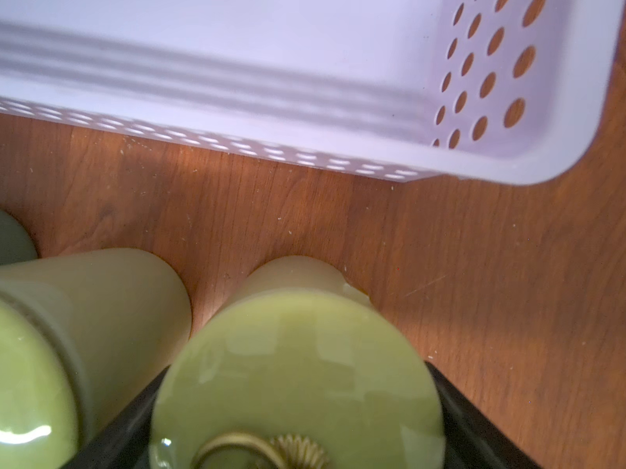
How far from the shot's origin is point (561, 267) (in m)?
0.156

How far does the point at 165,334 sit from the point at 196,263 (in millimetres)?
40

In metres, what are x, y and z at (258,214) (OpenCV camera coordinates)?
(-0.032, -0.011, 0.149)

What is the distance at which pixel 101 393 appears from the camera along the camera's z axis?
7.9 centimetres

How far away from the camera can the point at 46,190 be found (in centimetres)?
14.3

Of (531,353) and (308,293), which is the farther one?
(531,353)

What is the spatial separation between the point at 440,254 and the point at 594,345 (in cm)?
10.0

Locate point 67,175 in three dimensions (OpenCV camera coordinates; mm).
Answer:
(-142, -32, 143)

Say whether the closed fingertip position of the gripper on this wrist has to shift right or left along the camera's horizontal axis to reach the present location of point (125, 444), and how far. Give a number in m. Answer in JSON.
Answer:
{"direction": "left", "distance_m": 0.041}

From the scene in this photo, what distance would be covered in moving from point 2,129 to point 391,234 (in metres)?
0.229

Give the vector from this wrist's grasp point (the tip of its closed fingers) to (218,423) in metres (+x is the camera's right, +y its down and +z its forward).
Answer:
(-0.018, -0.008, -0.034)

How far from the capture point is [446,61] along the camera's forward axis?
0.134m

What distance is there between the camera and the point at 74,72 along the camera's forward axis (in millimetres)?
139

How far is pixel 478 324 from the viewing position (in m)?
0.157

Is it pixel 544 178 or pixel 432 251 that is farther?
pixel 432 251

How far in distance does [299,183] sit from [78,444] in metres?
0.127

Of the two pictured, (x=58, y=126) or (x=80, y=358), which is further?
(x=58, y=126)

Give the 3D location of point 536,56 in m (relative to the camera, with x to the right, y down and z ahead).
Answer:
(0.066, -0.049, 0.081)

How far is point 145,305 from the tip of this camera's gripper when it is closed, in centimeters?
7.4

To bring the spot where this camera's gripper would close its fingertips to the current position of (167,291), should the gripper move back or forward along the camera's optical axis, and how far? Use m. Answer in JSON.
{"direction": "forward", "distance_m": 0.036}

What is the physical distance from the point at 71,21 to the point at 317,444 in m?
0.220

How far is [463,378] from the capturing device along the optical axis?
0.158 metres

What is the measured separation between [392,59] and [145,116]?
13.2cm

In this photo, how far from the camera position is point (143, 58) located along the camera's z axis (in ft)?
0.461

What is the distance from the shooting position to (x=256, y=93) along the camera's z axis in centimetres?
14.4
